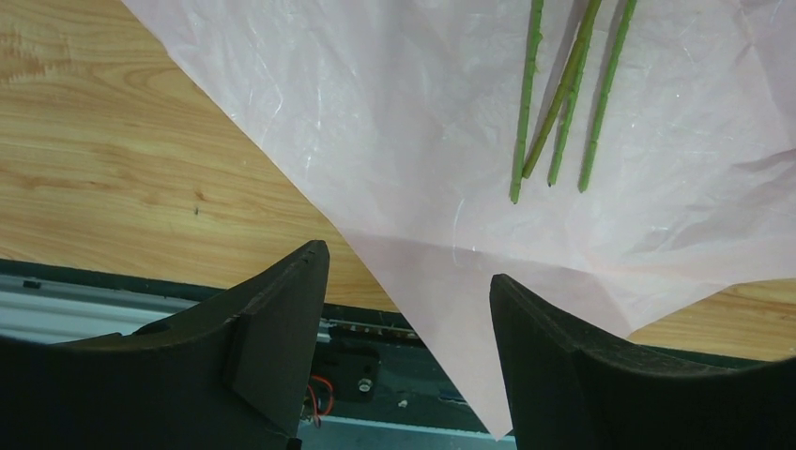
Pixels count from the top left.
Input: is the paper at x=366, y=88 on the gripper's right side
Answer yes or no.
Output: No
Input: Forward gap along the gripper's axis between gripper tips and the thick green rose stem at x=589, y=154 (inches)?
Output: 5.1
Input: What lateral offset separates the thick green rose stem at x=589, y=154 from the gripper's fingertips (inches)? Count right as positive.
Output: +4.7
Input: How much farther forward along the gripper's pointing direction is the paper than the fingertips (inches)?
Output: 5.7
